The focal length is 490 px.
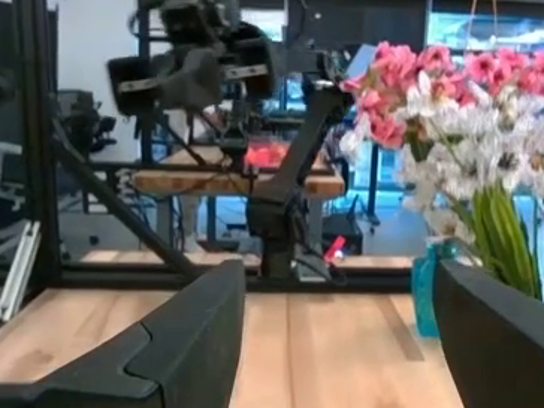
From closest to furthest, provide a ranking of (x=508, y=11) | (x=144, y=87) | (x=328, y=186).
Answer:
1. (x=144, y=87)
2. (x=328, y=186)
3. (x=508, y=11)

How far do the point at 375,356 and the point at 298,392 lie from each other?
123 mm

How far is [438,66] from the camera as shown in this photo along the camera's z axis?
49.1 centimetres

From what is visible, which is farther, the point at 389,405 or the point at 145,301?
the point at 145,301

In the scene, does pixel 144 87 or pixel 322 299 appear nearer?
pixel 144 87

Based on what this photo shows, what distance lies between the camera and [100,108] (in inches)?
84.20

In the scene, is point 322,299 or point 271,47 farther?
point 322,299

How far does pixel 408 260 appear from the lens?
0.932m

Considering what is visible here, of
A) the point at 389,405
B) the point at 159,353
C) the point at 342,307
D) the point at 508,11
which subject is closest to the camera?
the point at 159,353

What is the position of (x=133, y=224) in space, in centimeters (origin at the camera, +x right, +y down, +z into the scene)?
(-21.0, 3.2, 75.8)

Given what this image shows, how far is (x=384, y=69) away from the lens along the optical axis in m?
0.509

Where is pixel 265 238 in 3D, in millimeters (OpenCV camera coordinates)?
(-9, 54, 778)

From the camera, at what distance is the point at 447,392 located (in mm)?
513

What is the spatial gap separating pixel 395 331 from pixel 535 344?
0.618 m

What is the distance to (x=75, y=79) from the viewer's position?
3.651 metres

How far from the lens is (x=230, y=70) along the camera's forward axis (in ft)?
1.704

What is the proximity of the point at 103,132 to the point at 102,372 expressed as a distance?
96.26 inches

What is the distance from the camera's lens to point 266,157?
6.466ft

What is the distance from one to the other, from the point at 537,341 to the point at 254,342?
0.576m

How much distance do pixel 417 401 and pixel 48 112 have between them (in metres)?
0.626

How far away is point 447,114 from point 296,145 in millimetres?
560

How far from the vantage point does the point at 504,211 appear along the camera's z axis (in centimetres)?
27.2

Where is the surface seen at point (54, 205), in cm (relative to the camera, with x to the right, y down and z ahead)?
(-32.9, 0.2, 76.1)
